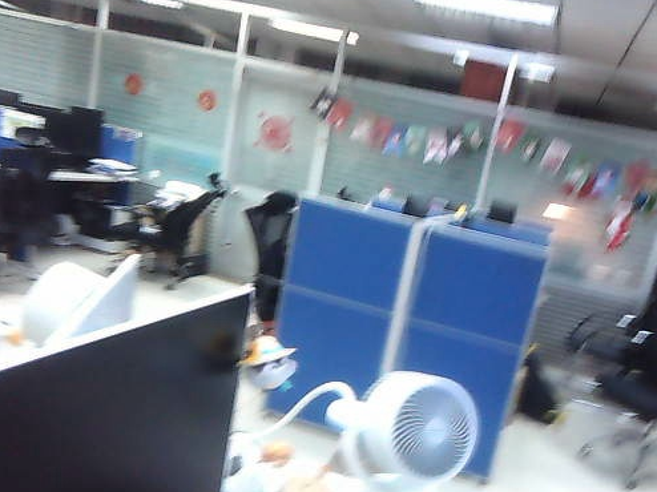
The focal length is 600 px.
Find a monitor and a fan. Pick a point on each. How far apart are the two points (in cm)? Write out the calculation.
Monitor: at (92, 443), depth ~ 55.2 cm
Fan: at (408, 436), depth ~ 108.7 cm
Offset in the image plane ~ 32.2 cm
Depth offset = 108.7 - 55.2 = 53.5 cm
Distance = sqrt(offset in the image plane**2 + depth offset**2) = sqrt(32.2**2 + 53.5**2) = 62.4 cm
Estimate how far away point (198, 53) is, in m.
4.74
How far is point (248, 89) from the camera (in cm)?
478.9
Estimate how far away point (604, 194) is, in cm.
463.4
